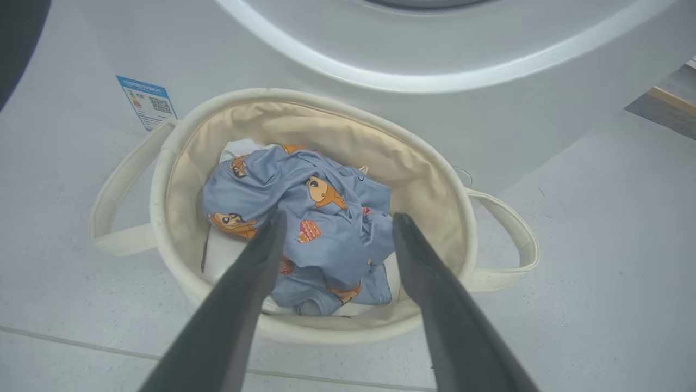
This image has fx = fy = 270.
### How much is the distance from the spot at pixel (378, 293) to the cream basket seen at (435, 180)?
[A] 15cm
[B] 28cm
A

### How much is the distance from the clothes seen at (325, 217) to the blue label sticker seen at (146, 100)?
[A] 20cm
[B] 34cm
B

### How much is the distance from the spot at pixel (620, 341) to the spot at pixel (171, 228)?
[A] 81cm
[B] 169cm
A

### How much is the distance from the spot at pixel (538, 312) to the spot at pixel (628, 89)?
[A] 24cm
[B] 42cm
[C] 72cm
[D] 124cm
B

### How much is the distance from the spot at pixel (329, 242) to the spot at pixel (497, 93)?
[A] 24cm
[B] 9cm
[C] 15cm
A

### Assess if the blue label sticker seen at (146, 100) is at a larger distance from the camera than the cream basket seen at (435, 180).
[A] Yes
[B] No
A

